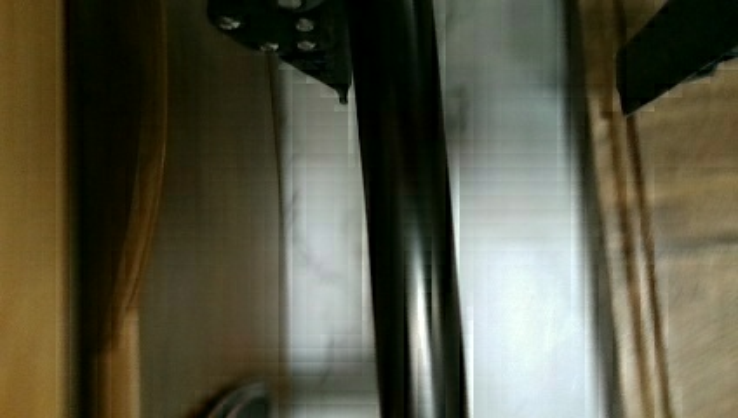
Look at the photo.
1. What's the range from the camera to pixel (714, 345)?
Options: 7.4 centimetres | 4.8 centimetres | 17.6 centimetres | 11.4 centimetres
17.6 centimetres
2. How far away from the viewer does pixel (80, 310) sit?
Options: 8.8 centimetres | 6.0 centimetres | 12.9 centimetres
8.8 centimetres
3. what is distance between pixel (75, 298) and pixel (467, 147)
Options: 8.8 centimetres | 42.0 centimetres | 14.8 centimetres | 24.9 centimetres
14.8 centimetres
